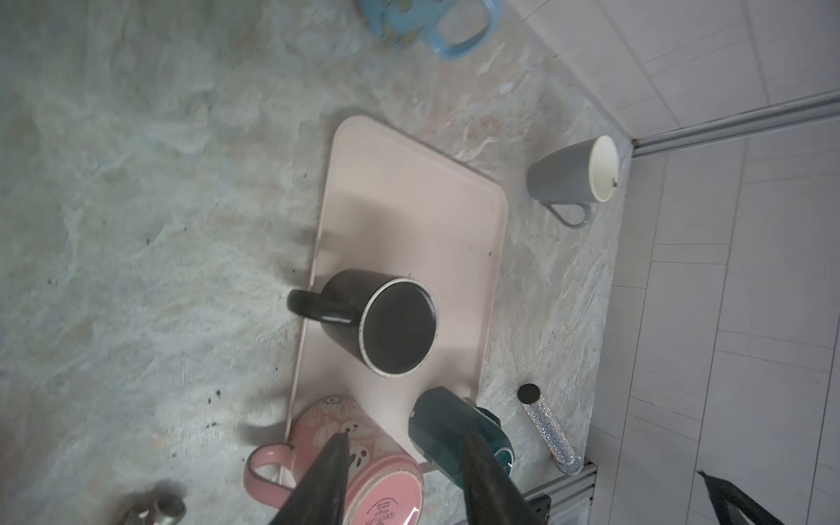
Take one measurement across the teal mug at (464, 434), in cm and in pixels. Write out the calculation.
Actual span ≈ 8.2 cm
Opposite edges: (436, 467), (485, 412)
Span in pixels = sqrt((485 - 436)^2 + (467 - 412)^2) = 74 px
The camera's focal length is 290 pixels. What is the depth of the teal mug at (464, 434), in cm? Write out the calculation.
Distance = focal length * actual span / span in pixels = 290 * 8.2 / 74 = 32.1 cm
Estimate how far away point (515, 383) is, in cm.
50.7
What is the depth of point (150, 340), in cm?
23.2
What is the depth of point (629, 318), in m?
0.70
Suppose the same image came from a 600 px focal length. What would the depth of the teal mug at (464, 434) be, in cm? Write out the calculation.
Distance = focal length * actual span / span in pixels = 600 * 8.2 / 74 = 66.5 cm
